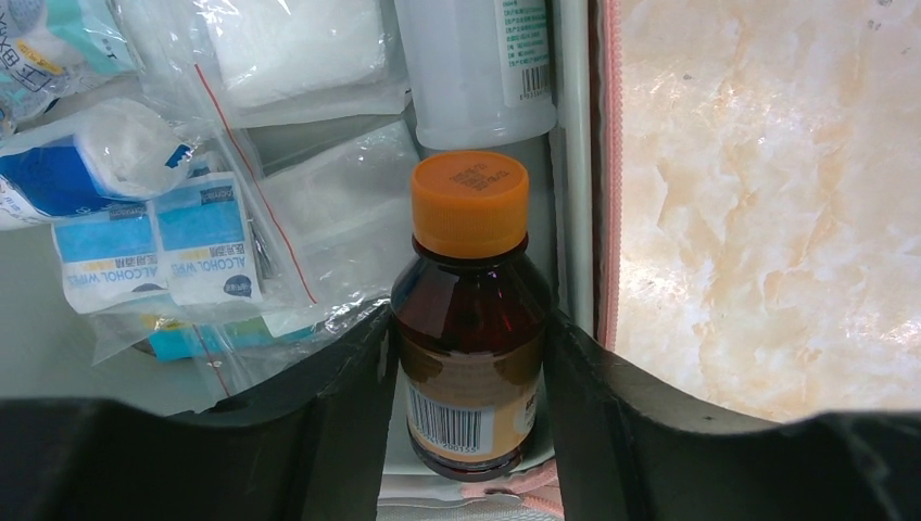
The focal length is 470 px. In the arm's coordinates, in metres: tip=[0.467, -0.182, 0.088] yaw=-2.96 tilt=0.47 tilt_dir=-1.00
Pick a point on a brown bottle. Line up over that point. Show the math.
Brown bottle: at (471, 292)
Going straight down, the gripper lands at: (468, 321)
Error right in the image ≈ 0.006 m
Error up in the image ≈ 0.025 m
Image right, in the arm's axes = (cos(yaw), sin(yaw)) = (cos(-2.96), sin(-2.96)) = (-0.984, -0.181)
Image up, in the arm's axes = (-sin(yaw), cos(yaw)) = (0.181, -0.984)
Move = error right × image right + error up × image up = 0.006 × (-0.984, -0.181) + 0.025 × (0.181, -0.984) = (-0.001, -0.026) m
New position = tip + move = (0.467, -0.182) + (-0.001, -0.026) = (0.466, -0.208) m
Distance to move = √((-0.001)² + (-0.026)²) = 0.026 m
Lined up before moving (within 0.02 m)? 0.026 ≥ 0.02, so no
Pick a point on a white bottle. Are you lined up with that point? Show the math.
White bottle: at (475, 40)
Going straight down, the gripper lands at: (468, 321)
Error right in the image ≈ -0.001 m
Error up in the image ≈ 0.082 m
Image right, in the arm's axes = (cos(yaw), sin(yaw)) = (cos(-2.96), sin(-2.96)) = (-0.984, -0.181)
Image up, in the arm's axes = (-sin(yaw), cos(yaw)) = (0.181, -0.984)
Move = error right × image right + error up × image up = -0.001 × (-0.984, -0.181) + 0.082 × (0.181, -0.984) = (0.016, -0.081) m
New position = tip + move = (0.467, -0.182) + (0.016, -0.081) = (0.483, -0.263) m
Distance to move = √(0.016² + (-0.081)²) = 0.083 m
Lined up (within 0.02 m)? 0.083 ≥ 0.02, so no
